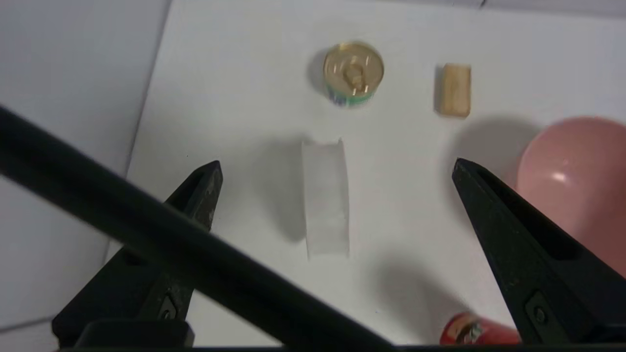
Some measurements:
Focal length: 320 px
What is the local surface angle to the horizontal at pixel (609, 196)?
56 degrees
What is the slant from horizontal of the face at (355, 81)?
4 degrees
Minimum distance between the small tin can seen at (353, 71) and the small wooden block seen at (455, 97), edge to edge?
7.1 cm
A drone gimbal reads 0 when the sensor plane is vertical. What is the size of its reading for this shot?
74 degrees
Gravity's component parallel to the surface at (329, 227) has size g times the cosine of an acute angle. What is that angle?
46 degrees
